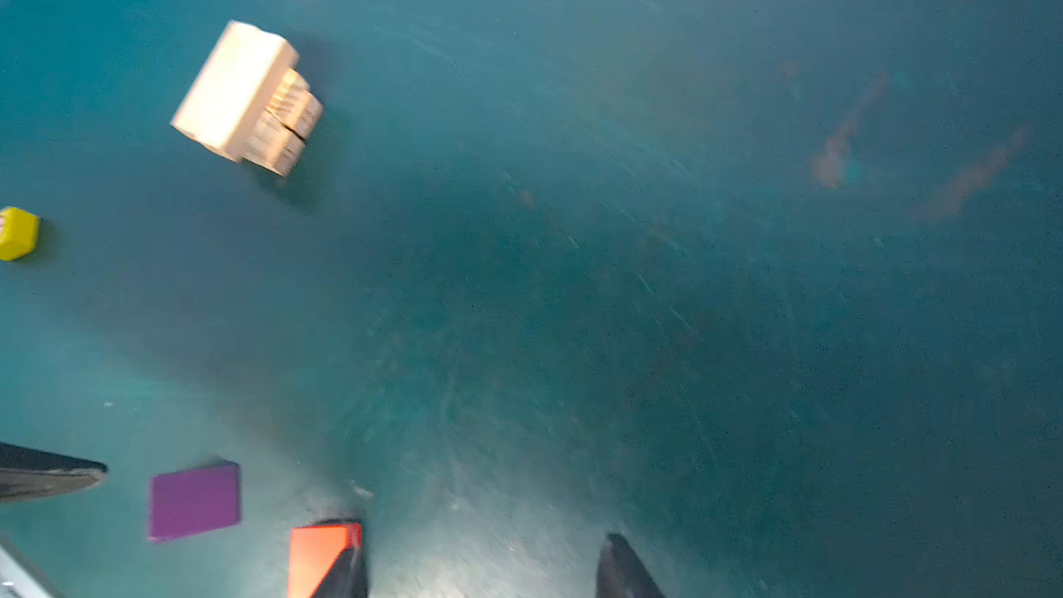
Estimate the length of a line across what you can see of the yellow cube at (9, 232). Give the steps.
True size ~ 3.9 cm
Opposite edges: (4, 260), (14, 207)
Apparent size = sqrt((14 - 4)**2 + (260 - 207)**2) = 54 px
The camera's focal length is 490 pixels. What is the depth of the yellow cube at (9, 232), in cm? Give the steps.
Depth = focal length * true size / apparent size = 490 * 3.9 / 54 = 35.4 cm
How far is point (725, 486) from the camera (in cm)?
19.5
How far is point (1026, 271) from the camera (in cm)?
18.4
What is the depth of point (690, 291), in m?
0.22
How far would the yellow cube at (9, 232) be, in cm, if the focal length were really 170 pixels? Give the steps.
Depth = focal length * true size / apparent size = 170 * 3.9 / 54 = 12.3 cm
